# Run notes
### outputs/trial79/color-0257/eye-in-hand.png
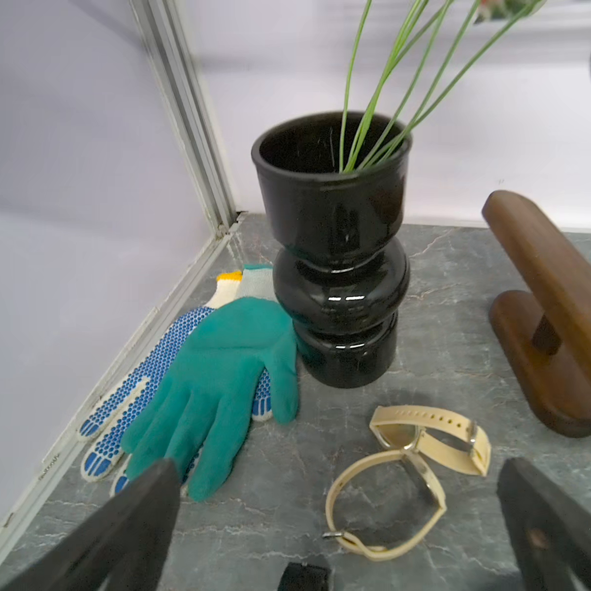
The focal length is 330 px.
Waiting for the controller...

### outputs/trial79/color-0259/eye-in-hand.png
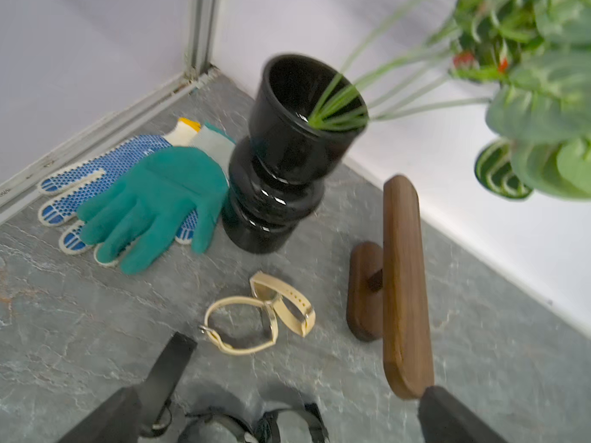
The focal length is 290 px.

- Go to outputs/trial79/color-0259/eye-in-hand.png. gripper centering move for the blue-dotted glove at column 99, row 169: Left by 198 millimeters / up by 8 millimeters
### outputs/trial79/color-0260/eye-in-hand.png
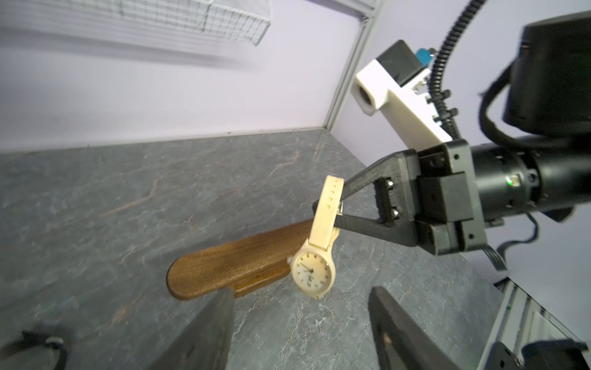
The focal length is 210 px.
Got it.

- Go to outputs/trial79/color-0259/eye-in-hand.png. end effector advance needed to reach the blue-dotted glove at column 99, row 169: 264 millimeters
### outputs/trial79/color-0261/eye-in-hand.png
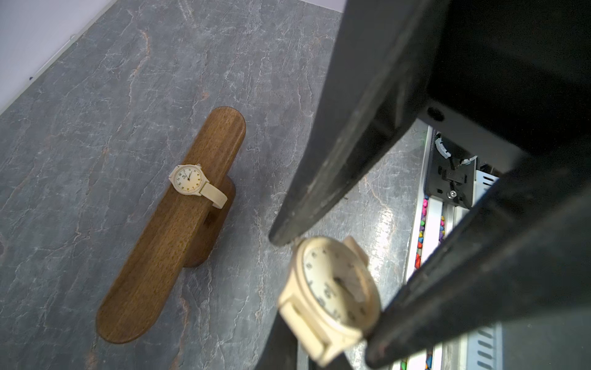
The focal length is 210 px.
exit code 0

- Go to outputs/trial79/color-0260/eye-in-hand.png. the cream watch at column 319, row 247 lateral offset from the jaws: Right by 15 millimeters
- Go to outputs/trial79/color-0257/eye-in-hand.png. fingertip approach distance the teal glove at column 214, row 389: 148 millimeters
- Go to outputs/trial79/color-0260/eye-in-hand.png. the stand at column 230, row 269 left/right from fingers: Left by 88 millimeters
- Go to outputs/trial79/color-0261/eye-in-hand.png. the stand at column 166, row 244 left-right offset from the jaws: Left by 137 millimeters
